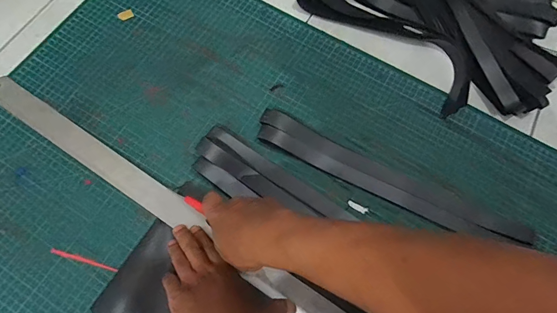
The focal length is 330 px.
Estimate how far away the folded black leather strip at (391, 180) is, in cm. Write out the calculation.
Edges: (260, 117), (531, 245)
Physical size ≈ 42.3 cm
Apparent size = sqrt((531 - 260)^2 + (245 - 117)^2) = 300 px
Distance from the camera = focal length * physical size / apparent size = 330 * 42.3 / 300 = 46.5 cm
